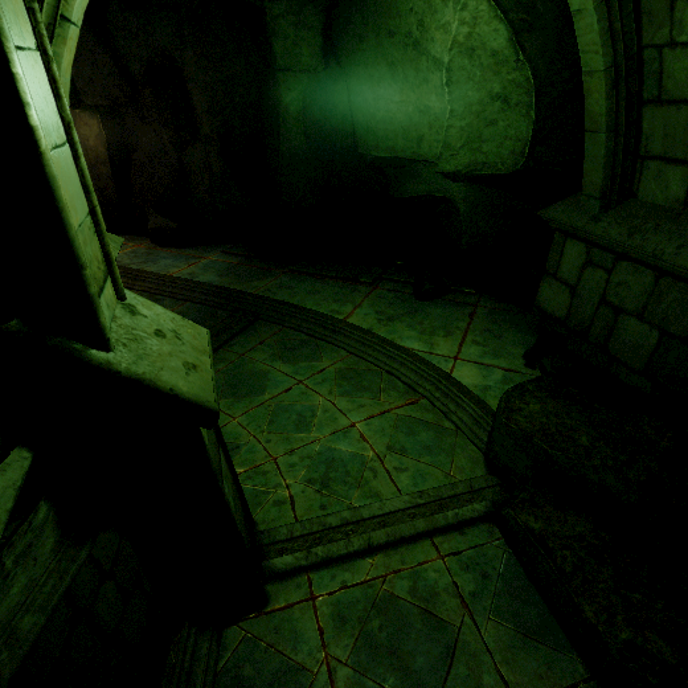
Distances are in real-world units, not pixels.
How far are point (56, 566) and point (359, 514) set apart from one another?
107 inches

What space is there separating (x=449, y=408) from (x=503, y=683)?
305 cm

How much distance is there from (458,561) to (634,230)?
4.36 m

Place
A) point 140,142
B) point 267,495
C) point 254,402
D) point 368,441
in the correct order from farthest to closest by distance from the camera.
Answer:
point 140,142
point 254,402
point 368,441
point 267,495

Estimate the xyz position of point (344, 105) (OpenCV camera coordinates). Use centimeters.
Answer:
(4, -482, 875)

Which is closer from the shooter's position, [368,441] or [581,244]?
[368,441]

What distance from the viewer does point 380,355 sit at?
663 cm

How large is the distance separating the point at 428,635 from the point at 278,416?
309cm

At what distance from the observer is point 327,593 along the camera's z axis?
3553 mm

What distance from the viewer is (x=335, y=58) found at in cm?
875

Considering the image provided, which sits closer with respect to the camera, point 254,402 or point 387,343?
point 254,402

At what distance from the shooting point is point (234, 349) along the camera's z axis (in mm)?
7018

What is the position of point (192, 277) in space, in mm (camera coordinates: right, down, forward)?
(-3095, -1359, 9015)

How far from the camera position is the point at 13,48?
1.60m

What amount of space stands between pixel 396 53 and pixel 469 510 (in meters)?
6.26

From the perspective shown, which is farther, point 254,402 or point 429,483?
point 254,402

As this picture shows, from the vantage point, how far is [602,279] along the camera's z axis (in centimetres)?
557

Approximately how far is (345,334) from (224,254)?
184 inches

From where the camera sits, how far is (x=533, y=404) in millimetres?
4630

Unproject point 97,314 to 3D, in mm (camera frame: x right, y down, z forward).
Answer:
(-1135, -133, 2047)

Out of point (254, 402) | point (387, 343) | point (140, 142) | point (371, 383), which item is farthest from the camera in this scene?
point (140, 142)

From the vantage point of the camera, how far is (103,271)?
2425 millimetres

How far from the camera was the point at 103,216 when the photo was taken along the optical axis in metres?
11.3
